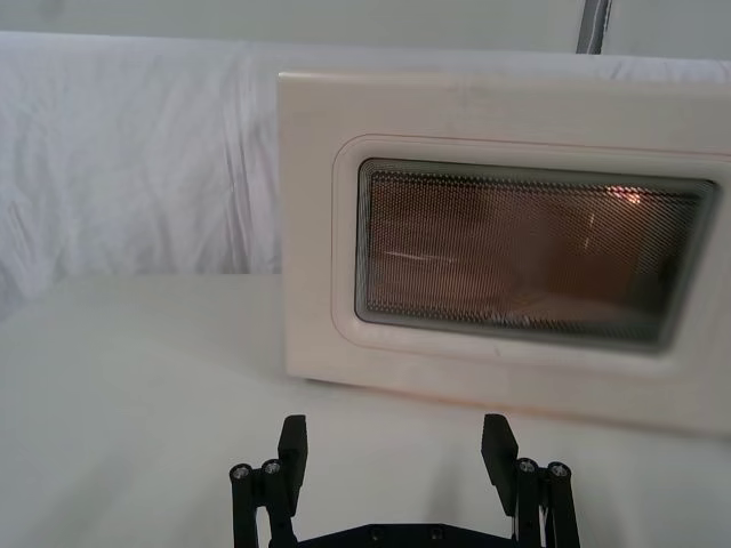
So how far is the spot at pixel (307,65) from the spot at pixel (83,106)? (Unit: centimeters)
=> 30.8 centimeters
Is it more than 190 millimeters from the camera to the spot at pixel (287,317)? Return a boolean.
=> true
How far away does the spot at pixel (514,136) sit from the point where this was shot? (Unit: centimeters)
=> Roughly 31.9 centimeters from the viewpoint.
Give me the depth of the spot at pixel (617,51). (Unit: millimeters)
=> Roughly 857 millimeters from the viewpoint.
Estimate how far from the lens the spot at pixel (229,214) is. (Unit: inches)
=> Looks like 26.5 inches.
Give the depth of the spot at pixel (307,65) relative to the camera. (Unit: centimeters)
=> Estimated at 61.2 centimeters.
